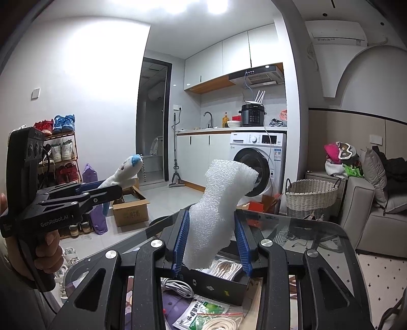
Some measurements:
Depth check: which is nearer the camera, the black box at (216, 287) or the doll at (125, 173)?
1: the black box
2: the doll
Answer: 2
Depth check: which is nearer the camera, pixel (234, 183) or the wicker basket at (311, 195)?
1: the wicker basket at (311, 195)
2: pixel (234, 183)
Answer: 2
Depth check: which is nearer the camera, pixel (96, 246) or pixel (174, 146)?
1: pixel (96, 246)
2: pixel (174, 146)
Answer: 1
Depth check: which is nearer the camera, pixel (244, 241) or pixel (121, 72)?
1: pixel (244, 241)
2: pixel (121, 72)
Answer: 1
